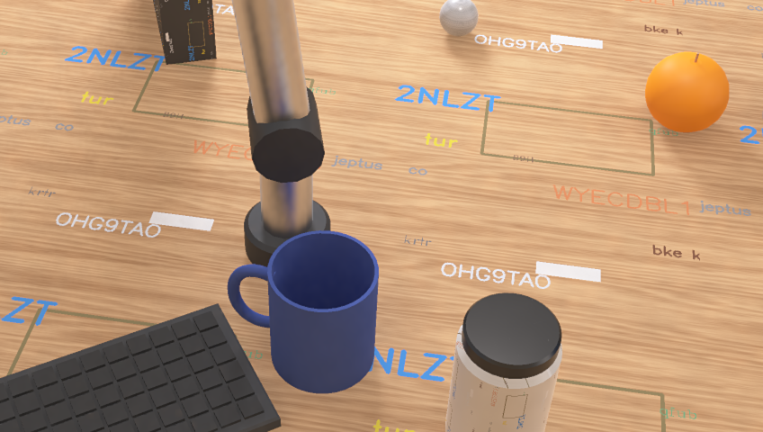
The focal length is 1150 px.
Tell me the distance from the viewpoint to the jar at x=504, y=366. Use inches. 30.8
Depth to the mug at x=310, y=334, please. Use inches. 34.1
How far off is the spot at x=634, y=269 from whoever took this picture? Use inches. 40.5
